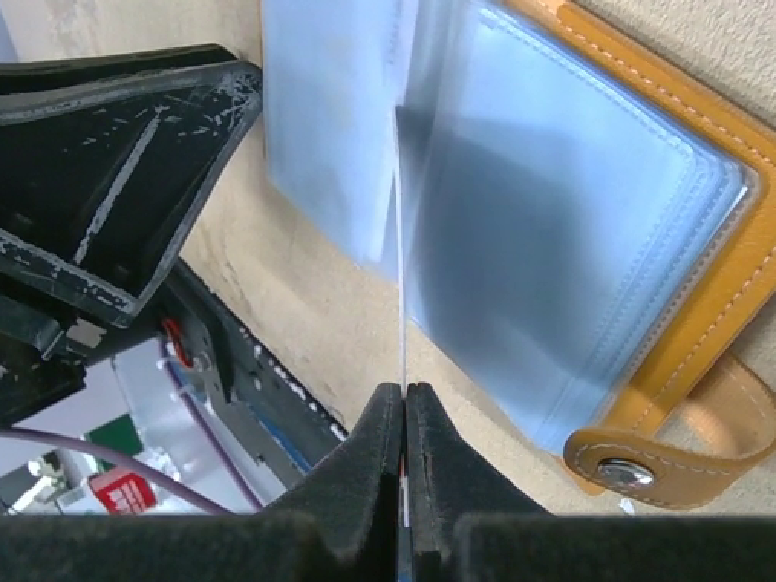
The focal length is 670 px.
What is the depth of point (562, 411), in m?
0.151
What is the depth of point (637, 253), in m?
0.118
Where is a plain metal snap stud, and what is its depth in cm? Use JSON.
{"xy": [622, 472], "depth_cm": 12.3}
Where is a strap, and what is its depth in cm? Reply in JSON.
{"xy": [672, 477], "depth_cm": 11.9}
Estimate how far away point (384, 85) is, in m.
0.157
